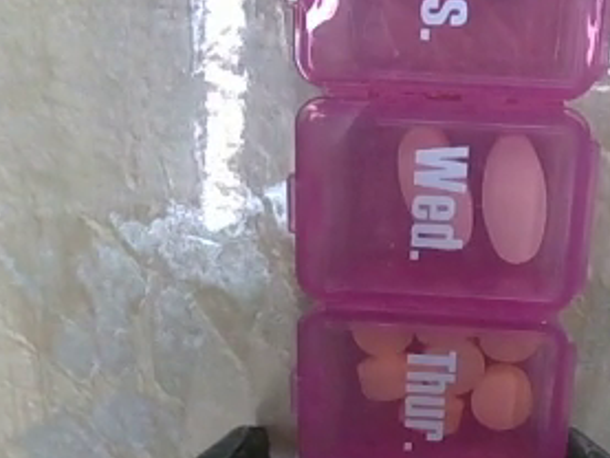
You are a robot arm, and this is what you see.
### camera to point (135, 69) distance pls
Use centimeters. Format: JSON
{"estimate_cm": 14.2}

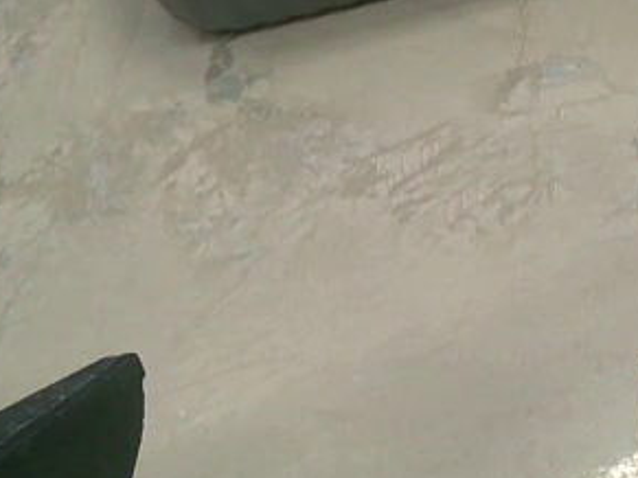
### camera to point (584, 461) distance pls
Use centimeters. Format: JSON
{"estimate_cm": 30.2}

